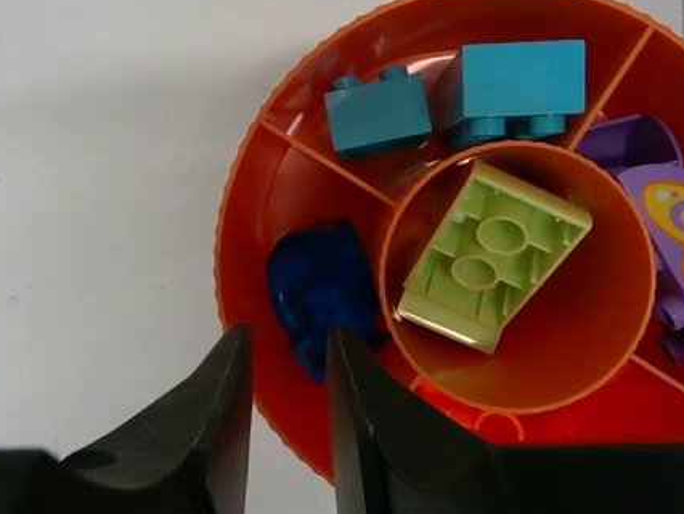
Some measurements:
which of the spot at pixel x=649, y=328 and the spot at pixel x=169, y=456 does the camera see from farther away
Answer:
the spot at pixel x=649, y=328
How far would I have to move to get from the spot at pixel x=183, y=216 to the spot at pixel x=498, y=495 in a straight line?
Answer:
approximately 24 cm
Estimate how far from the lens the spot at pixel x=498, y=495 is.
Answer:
approximately 4 cm
